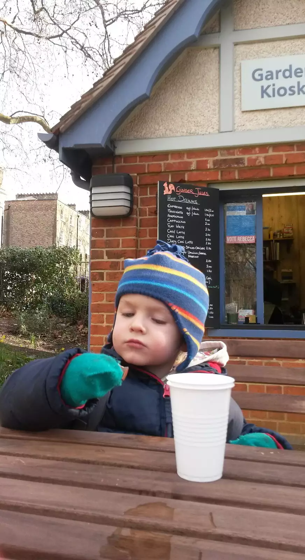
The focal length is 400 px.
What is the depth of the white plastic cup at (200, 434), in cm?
83.8
